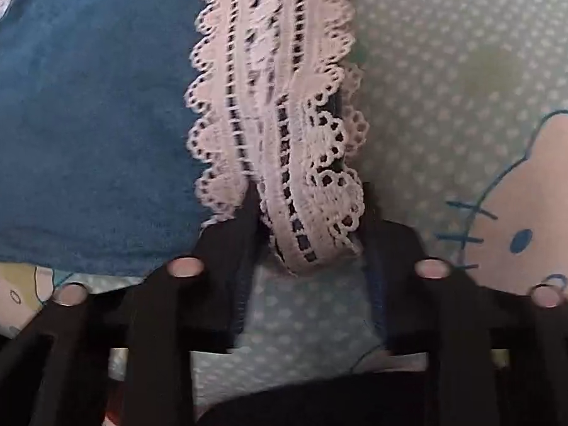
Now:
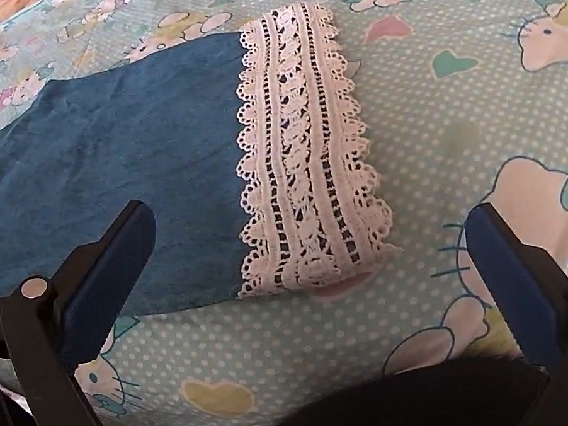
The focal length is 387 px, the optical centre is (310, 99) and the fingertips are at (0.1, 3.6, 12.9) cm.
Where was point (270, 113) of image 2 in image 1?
[235, 20]
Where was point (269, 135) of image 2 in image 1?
[232, 53]
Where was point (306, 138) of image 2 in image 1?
[271, 64]
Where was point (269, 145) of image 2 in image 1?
[231, 69]
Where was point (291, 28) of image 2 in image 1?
out of view
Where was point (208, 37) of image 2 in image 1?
out of view
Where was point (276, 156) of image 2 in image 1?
[239, 86]
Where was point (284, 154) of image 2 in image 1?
[249, 85]
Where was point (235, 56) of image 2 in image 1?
out of view
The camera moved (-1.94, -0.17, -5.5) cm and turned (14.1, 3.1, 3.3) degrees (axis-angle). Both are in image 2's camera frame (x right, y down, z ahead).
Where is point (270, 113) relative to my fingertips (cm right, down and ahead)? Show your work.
In image 1: (235, 20)
Lens distortion: small
Corrected for the turn = (235, 20) rotated by (-14.1, -3.1, -3.3) degrees = (213, 121)
Shift in x = 213 - 270 = -57 px
Pixels from centre = 213 - 310 = -97 px
Depth = (focal length × move right - pixels from centre × move ahead) / shift = (387 × (-1.94) - (-97) × (-5.5)) / (-57) = (-750.78 - 533.5) / (-57) = -1284.28 / (-57) = 22.5 cm
Right of the camera = (x - centre x) × depth / focal length = (270 - 310) × 22.5 / 387 = -2.3 cm
Down from the camera = (y - centre y) × depth / focal length = (113 - 99) × 22.5 / 387 = 0.8 cm
From the fingertips = (right, down, depth) - fingertips = (-2.3, 0.8, 22.5) - (0.1, 3.6, 12.9) = (-2.4, -2.8, 9.6) cm
Is that point where the fingertips would close? no
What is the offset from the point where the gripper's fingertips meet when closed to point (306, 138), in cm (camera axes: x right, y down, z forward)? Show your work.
In image 1: (271, 64)
Lens distortion: small
Corrected for the turn = (271, 64) rotated by (-14.1, -3.1, -3.3) degrees = (250, 163)
Shift in x = 250 - 306 = -56 px
Pixels from centre = 250 - 310 = -60 px
Depth = (focal length × move right - pixels from centre × move ahead) / shift = (387 × (-1.94) - (-60) × (-5.5)) / (-56) = (-750.78 - 330) / (-56) = -1080.78 / (-56) = 19.3 cm
Right of the camera = (x - centre x) × depth / focal length = (306 - 310) × 19.3 / 387 = -0.2 cm
Down from the camera = (y - centre y) × depth / focal length = (138 - 99) × 19.3 / 387 = 1.9 cm
From the fingertips = (right, down, depth) - fingertips = (-0.2, 1.9, 19.3) - (0.1, 3.6, 12.9) = (-0.3, -1.7, 6.4) cm
Is that point where the fingertips would close? no
